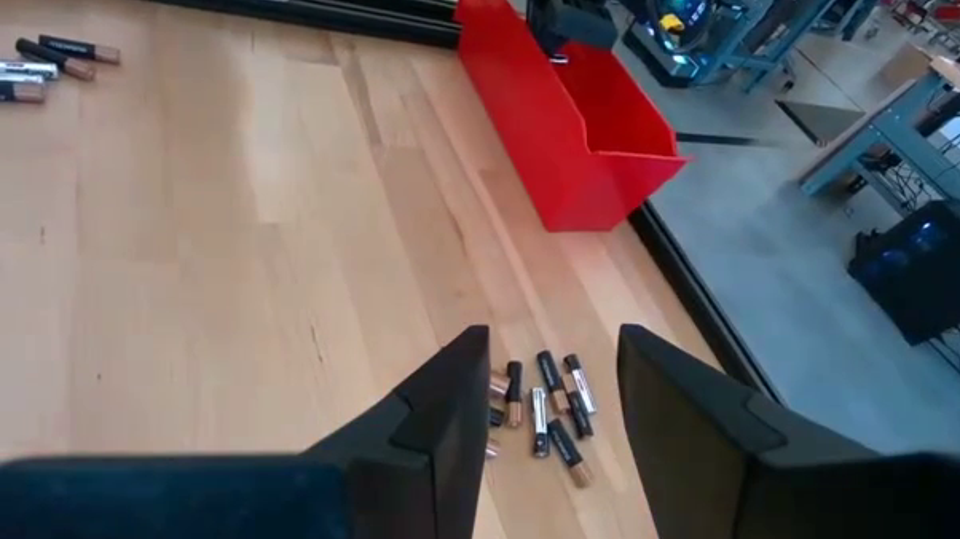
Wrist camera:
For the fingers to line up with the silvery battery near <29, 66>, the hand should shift 0.318 meters to the left.
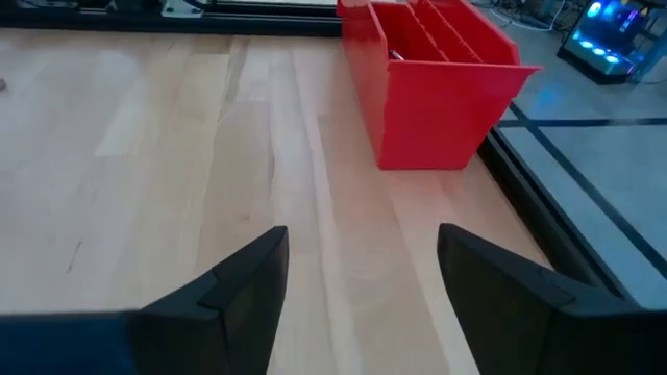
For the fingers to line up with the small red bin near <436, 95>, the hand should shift 0.061 meters to the right.
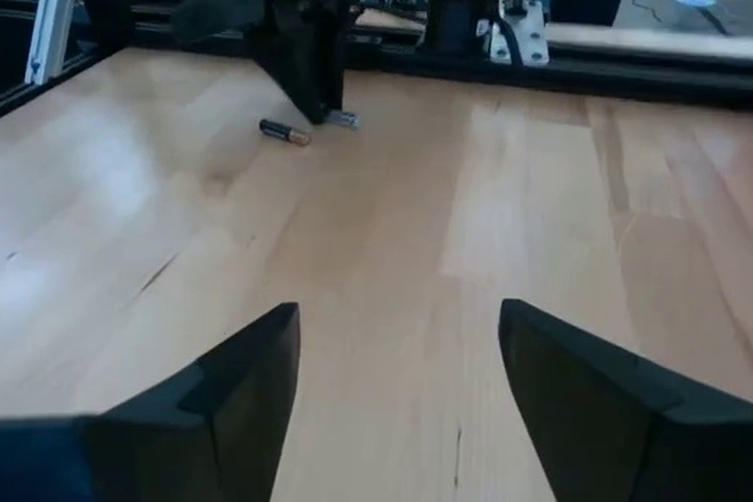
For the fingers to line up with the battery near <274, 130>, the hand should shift 0.075 meters to the left.
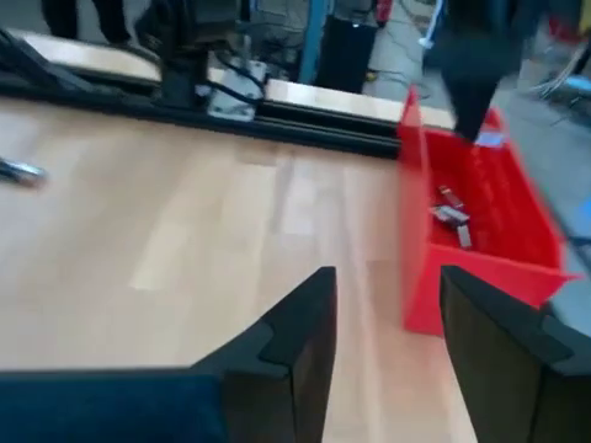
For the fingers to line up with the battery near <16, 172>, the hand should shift 0.307 meters to the left.
